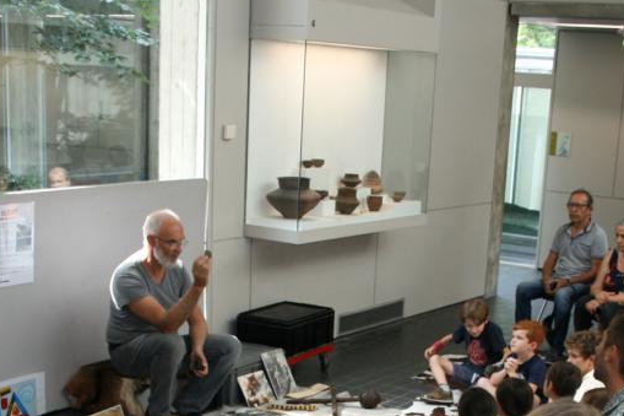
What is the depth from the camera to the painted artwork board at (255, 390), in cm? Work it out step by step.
Edges: (250, 372), (261, 406)
Real span parallel to the image plane: about 25.1 cm
Span in pixels = sqrt((261 - 250)^2 + (406 - 372)^2) = 36 px
Focal length: about 1040 px
Distance = focal length * real span / span in pixels = 1040 * 25.1 / 36 = 725.1 cm
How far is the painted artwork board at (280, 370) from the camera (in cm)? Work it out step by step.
Edges: (270, 349), (287, 396)
Real span parallel to the image plane: about 35.9 cm
Span in pixels = sqrt((287 - 270)^2 + (396 - 349)^2) = 50 px
Distance = focal length * real span / span in pixels = 1040 * 35.9 / 50 = 746.7 cm
